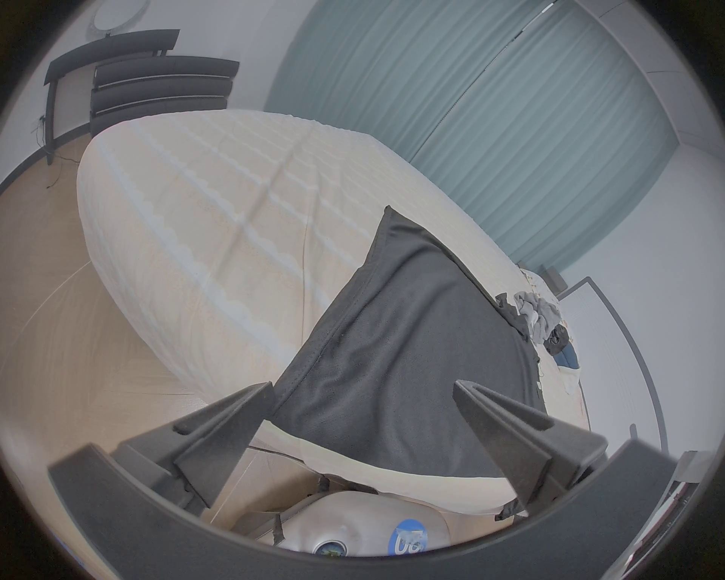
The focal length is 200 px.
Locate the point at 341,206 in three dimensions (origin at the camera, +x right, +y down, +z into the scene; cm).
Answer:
(-3.4, -14.4, 31.8)

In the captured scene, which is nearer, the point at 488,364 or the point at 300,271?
the point at 300,271

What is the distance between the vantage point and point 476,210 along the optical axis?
4.709 feet

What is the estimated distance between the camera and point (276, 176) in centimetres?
26.9

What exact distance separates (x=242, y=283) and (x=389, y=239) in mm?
236

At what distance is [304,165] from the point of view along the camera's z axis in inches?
13.30

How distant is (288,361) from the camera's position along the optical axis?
0.147 metres

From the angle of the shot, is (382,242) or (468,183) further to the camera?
(468,183)

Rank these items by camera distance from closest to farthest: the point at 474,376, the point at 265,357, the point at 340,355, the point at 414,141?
1. the point at 265,357
2. the point at 340,355
3. the point at 474,376
4. the point at 414,141

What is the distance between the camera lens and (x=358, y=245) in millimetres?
280

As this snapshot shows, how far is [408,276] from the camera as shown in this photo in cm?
29.0

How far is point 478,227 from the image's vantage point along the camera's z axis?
108.3cm

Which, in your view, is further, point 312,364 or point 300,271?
point 300,271

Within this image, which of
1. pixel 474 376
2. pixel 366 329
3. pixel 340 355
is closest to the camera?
pixel 340 355

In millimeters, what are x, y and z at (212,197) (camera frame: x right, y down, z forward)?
(-175, -110, 184)

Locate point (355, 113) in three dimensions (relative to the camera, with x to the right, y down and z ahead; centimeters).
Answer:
(-4.9, -153.0, 133.0)

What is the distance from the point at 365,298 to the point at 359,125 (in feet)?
6.082

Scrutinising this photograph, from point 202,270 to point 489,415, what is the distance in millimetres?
216

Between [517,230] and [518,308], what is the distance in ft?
4.112

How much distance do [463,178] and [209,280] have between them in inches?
69.87

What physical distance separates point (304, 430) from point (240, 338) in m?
0.086

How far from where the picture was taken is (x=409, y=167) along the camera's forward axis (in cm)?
94.3

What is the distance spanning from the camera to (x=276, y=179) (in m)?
0.265
